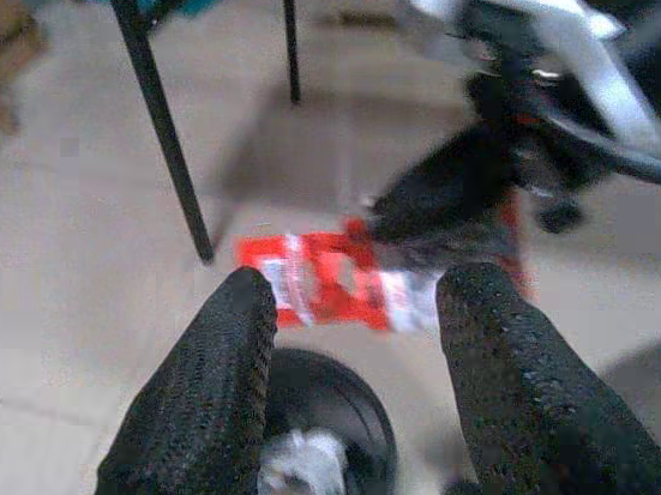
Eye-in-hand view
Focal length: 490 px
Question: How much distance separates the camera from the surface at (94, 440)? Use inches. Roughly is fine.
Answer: 29 inches

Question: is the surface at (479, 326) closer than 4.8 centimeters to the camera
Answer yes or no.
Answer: No

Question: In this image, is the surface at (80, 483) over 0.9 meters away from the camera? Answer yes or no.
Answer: No

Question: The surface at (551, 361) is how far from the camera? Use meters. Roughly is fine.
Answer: 0.07 meters

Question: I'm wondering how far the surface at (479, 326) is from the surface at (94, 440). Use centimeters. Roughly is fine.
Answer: 80 centimeters

